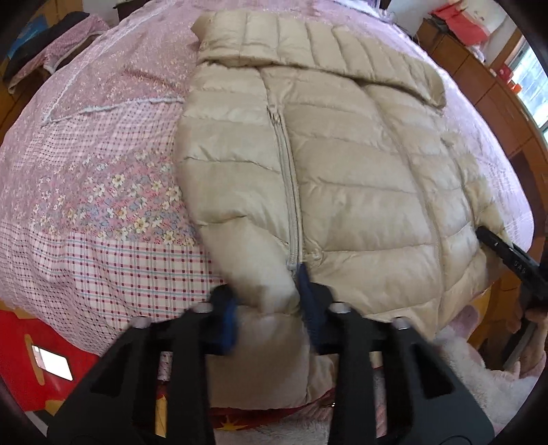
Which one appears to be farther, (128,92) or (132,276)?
(128,92)

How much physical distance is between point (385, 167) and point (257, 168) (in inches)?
4.51

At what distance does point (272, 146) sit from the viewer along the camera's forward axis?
0.504 ft

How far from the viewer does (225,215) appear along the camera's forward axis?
119mm

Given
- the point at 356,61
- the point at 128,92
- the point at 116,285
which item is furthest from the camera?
the point at 356,61

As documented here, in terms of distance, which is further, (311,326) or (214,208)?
(214,208)

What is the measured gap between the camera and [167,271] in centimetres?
12.5

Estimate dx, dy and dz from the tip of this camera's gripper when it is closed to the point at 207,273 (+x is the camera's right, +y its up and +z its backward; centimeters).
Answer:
(-4.2, 0.0, -0.1)

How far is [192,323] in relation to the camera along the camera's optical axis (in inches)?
2.69

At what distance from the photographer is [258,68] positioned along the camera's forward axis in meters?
0.201

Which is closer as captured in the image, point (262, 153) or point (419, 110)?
point (262, 153)

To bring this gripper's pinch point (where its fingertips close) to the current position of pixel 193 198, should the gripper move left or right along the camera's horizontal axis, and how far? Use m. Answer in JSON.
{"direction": "left", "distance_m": 0.049}

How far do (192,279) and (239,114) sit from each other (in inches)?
5.39

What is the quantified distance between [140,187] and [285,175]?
11.1 centimetres

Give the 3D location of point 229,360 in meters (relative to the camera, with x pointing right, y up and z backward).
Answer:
(-0.022, -0.073, -0.090)

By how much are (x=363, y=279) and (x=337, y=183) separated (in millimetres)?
71

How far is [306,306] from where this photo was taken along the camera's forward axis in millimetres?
89

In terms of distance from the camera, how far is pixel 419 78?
9.50 inches

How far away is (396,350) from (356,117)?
0.207 metres

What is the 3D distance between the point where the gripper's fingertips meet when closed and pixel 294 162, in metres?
0.082

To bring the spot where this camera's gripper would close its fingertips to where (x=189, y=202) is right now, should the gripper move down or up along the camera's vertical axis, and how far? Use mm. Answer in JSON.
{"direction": "up", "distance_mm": 46}

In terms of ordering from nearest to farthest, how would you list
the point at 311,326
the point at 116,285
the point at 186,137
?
the point at 311,326 → the point at 116,285 → the point at 186,137

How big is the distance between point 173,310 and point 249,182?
9.9 cm

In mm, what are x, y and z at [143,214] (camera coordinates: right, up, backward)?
(-93, 4, -132)

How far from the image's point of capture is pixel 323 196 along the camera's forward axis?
0.141 metres

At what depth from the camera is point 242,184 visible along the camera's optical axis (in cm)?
13.0

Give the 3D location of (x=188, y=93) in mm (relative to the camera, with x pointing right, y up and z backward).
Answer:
(-82, 124, -166)
